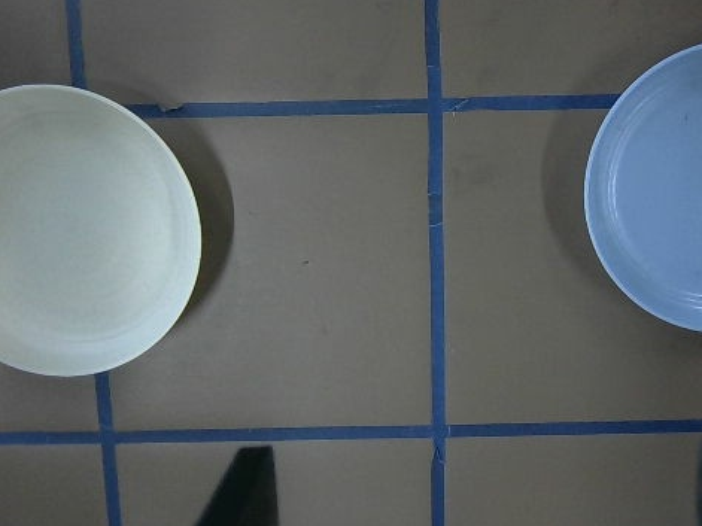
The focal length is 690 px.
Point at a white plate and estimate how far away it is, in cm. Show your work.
Location: (78, 242)
Edge pixels: (76, 90), (76, 374)
Size in pixels = 374 - 90 = 284 px
Physical size ≈ 19.9 cm
Distance = focal length * physical size / size in pixels = 690 * 19.9 / 284 = 48.3 cm
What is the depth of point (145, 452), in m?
0.519
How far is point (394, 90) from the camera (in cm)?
48.4
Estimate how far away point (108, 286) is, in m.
0.496
